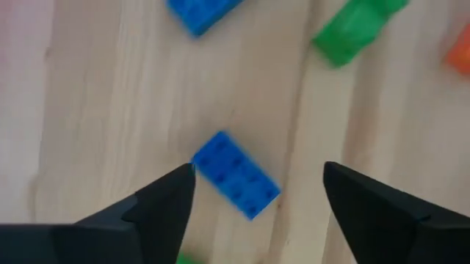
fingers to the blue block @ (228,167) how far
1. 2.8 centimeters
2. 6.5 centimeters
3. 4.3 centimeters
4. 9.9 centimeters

2

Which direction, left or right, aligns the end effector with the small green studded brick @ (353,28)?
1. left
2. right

2

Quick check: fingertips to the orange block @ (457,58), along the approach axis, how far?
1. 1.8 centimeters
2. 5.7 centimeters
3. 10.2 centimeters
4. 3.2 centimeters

3

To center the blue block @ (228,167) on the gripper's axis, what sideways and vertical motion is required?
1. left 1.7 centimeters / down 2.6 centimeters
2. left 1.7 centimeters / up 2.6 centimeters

1

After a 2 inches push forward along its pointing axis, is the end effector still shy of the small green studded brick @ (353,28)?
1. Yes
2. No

1

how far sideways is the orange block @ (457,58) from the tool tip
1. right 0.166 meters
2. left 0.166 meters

1

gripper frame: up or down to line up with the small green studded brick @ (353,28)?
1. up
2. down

1

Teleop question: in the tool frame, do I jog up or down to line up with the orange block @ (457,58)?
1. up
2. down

1

